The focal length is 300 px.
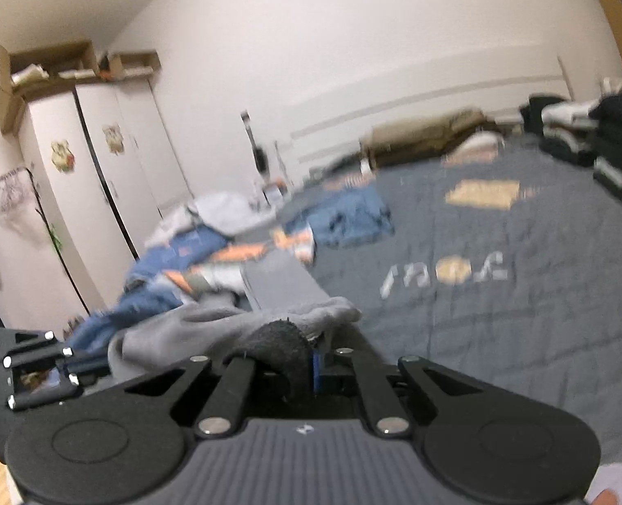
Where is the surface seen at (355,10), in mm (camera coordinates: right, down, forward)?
(267, -1414, 1342)

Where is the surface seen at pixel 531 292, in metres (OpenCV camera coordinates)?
(0.287, 0.048, 0.318)

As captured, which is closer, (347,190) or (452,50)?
(347,190)

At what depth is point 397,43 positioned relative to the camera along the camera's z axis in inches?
53.36

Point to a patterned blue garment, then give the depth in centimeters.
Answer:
[178,254], 103.0 centimeters

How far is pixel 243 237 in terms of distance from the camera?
1.097 m

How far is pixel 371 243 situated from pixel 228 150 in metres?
1.859

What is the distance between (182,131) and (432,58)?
6.376ft

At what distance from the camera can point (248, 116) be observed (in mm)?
1966

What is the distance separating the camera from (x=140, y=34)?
6.157 feet

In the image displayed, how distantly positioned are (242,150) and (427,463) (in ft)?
7.476

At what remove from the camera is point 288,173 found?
2038 millimetres

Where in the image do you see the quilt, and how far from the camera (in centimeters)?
(512, 301), 32.1 centimeters

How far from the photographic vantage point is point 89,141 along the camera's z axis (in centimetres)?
163.8

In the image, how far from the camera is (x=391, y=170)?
129.4 centimetres

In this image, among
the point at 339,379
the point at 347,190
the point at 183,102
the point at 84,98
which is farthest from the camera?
the point at 183,102

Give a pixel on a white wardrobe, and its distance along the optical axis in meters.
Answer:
(91, 186), 1.670 meters

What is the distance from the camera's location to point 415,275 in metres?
0.460

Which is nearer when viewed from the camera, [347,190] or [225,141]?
[347,190]

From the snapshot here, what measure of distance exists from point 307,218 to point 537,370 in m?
0.765

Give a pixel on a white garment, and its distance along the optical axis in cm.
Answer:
[218, 207], 125.1 cm
